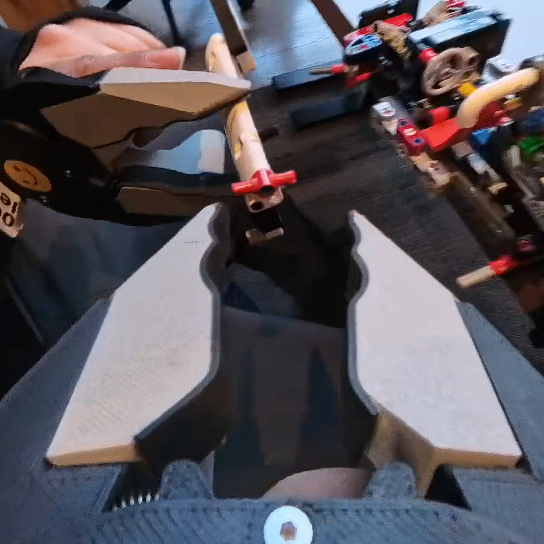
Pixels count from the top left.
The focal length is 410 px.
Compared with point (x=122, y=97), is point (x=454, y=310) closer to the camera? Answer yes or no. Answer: yes
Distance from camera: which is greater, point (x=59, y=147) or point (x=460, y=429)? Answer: Point (x=59, y=147), I'd say.
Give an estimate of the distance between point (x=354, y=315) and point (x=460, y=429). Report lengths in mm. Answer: About 31 mm, straight-line.
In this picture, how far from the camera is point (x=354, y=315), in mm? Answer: 90 mm, roughly.
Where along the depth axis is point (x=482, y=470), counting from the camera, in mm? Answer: Somewhere near 62 mm.
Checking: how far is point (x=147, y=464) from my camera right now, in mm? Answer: Its depth is about 65 mm.
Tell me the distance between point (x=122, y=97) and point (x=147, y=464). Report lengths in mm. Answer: Looks like 157 mm.
